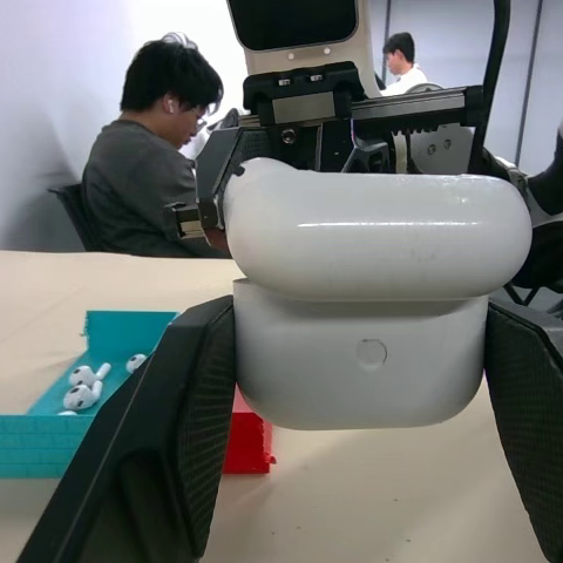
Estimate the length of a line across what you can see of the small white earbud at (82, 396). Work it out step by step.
True size ≈ 2.5 cm
Opposite edges: (64, 401), (101, 392)
Size in the image = √((101 - 64)² + (401 - 392)²) = 38 px
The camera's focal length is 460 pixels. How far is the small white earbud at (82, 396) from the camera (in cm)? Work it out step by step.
Depth = focal length × true size / size in the image = 460 × 2.5 / 38 = 30.3 cm
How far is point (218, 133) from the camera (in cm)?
16.1
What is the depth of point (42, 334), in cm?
42.5
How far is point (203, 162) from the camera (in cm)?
14.8
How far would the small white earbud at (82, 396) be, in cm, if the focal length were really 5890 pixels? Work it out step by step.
Depth = focal length × true size / size in the image = 5890 × 2.5 / 38 = 387.5 cm
